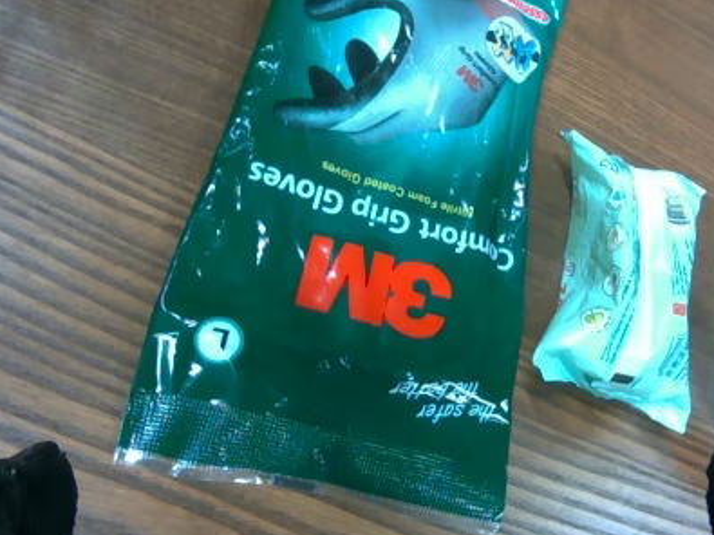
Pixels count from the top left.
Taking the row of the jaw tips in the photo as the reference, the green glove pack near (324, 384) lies above it.
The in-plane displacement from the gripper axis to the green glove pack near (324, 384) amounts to 2.8 cm left and 5.8 cm down.
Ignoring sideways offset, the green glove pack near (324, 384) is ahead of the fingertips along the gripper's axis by 9.9 cm.
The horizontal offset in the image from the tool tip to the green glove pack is 2.8 cm left.
